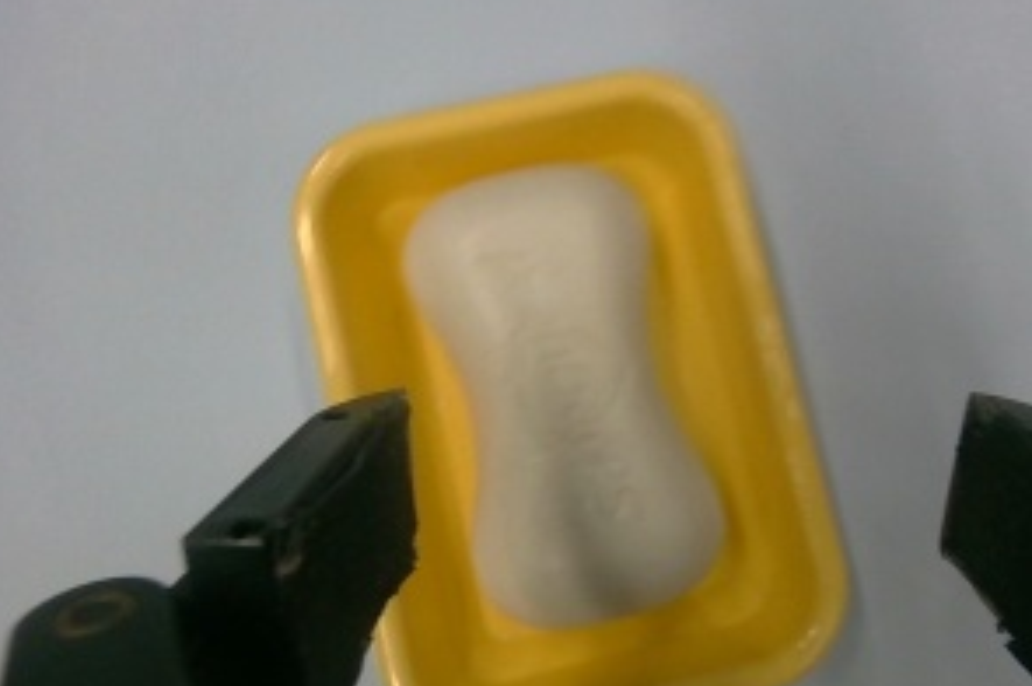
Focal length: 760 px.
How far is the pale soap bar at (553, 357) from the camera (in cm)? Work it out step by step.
Physical size ≈ 8.9 cm
Opposite edges: (507, 172), (619, 617)
Size in the image = sqrt((619 - 507)^2 + (617 - 172)^2) = 459 px
Distance = focal length * physical size / size in the image = 760 * 8.9 / 459 = 14.7 cm
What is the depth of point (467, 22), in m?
0.194
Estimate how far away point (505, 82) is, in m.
0.193
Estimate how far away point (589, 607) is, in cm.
14.6
